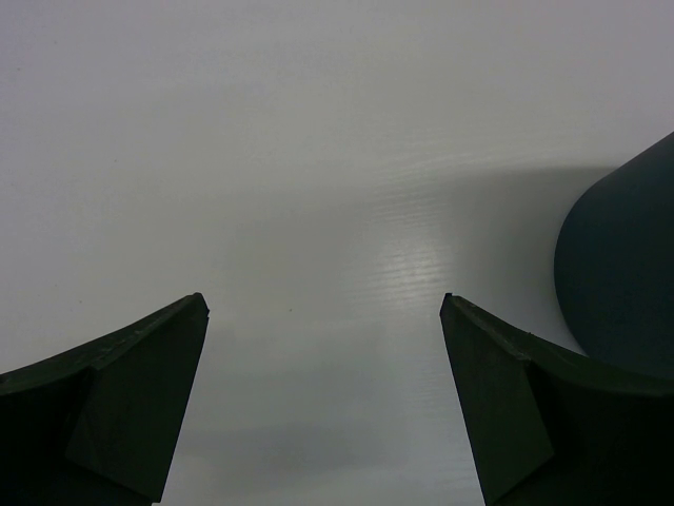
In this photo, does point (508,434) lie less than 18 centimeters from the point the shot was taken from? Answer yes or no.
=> Yes.
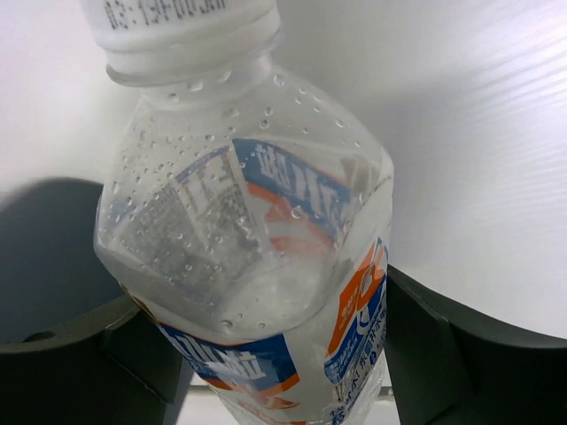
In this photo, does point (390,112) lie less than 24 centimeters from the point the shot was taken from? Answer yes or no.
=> Yes.
